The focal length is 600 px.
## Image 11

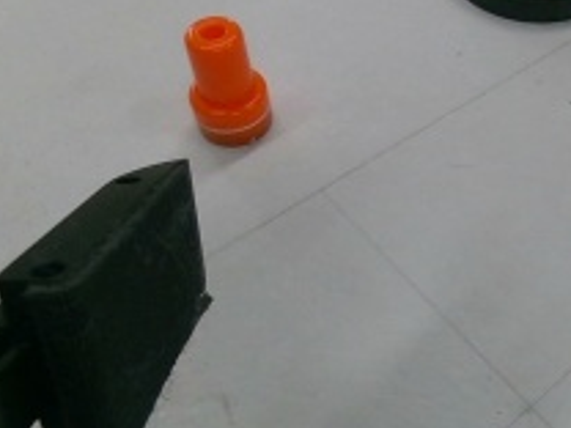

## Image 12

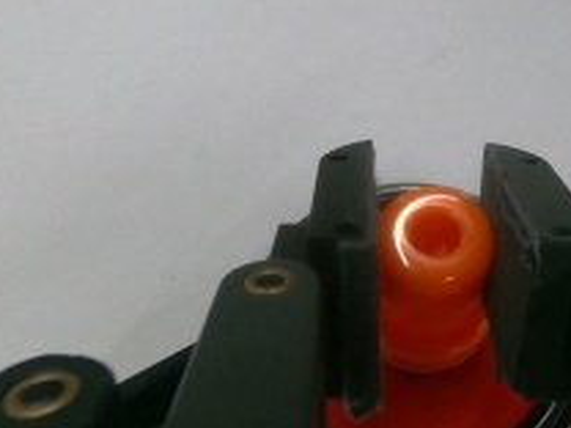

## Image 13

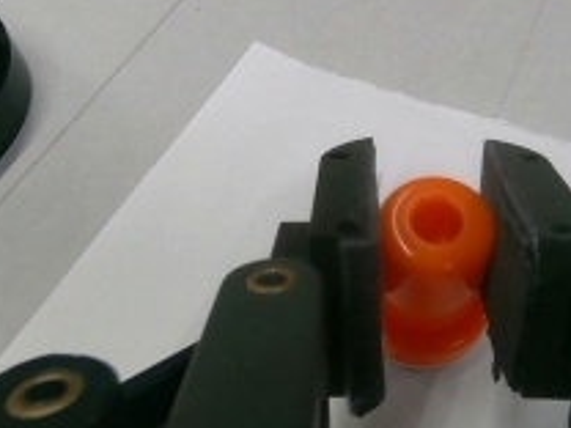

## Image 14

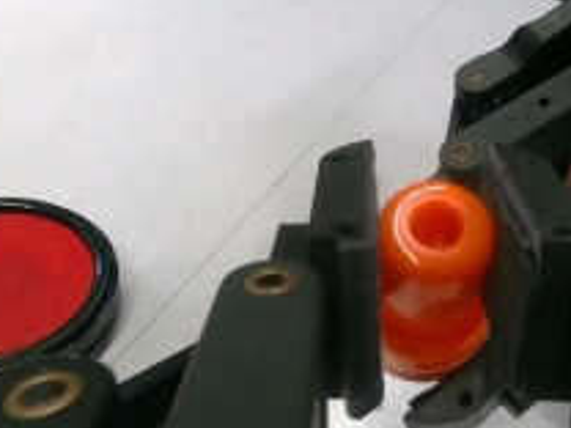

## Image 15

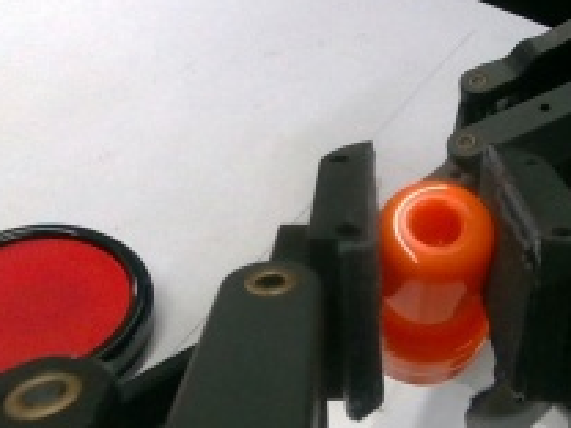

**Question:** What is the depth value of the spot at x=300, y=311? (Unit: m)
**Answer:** 0.069 metres

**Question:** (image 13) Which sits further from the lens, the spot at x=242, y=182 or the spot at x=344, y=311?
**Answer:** the spot at x=242, y=182

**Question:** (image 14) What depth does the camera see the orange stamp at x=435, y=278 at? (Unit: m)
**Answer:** 0.090 metres

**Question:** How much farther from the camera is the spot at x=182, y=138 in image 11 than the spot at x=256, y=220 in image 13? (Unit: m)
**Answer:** 0.083 metres

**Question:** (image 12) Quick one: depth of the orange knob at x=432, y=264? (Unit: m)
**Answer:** 0.093 metres

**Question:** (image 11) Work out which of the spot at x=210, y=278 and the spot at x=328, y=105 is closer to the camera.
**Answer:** the spot at x=210, y=278

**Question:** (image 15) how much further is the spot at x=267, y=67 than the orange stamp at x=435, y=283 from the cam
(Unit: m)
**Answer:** 0.261 metres

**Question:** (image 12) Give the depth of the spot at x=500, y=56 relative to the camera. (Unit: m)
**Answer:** 0.169 metres

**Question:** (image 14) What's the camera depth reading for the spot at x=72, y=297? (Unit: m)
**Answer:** 0.190 metres

